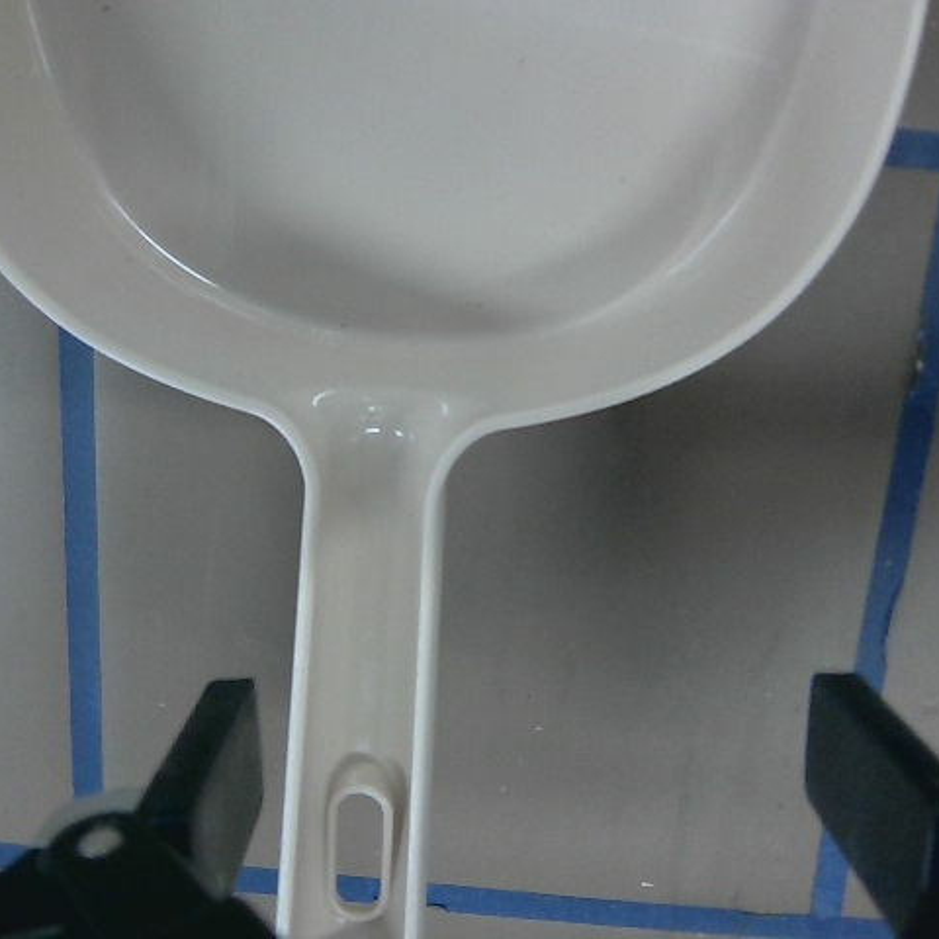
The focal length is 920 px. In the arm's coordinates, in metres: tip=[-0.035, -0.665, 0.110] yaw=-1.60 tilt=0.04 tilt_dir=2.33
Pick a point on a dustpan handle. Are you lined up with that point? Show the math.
Dustpan handle: at (362, 685)
Where the gripper would land: (524, 514)
Gap right in the picture ≈ -0.036 m
Gap up in the picture ≈ -0.017 m
Picture right, in the arm's axes = (cos(yaw), sin(yaw)) = (cos(-1.60), sin(-1.60)) = (-0.029, -1.000)
Picture up, in the arm's axes = (-sin(yaw), cos(yaw)) = (1.000, -0.029)
Move = gap right × picture right + gap up × picture up = -0.036 × (-0.029, -1.000) + (-0.017) × (1.000, -0.029) = (-0.016, 0.036) m
Goal = tip + move = (-0.035, -0.665) + (-0.016, 0.036) = (-0.051, -0.629) m
Length of the move = √((-0.016)² + 0.036²) = 0.039 m
Lined up (within 0.02 m)? 0.039 ≥ 0.02, so no
